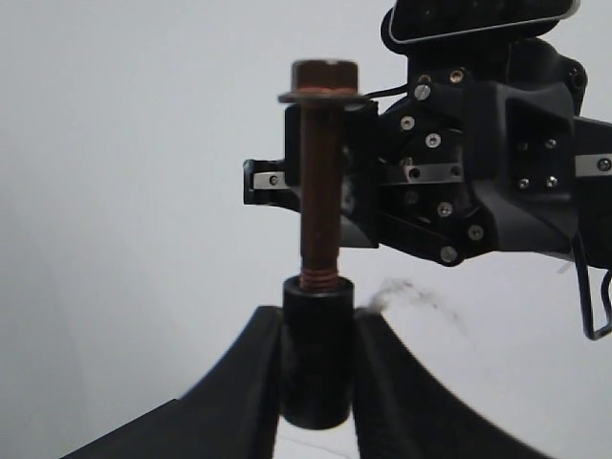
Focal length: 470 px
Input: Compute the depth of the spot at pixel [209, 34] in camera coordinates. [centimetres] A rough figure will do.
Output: Around 73 cm.
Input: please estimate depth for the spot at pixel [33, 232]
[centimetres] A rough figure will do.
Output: Approximately 94 cm.
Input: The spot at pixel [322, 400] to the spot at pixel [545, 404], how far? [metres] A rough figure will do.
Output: Close to 0.60 m.
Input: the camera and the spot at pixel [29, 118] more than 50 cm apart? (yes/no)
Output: yes
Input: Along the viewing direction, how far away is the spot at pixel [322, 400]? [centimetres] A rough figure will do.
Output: Its depth is about 11 cm.
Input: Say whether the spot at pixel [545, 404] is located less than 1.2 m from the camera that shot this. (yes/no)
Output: yes
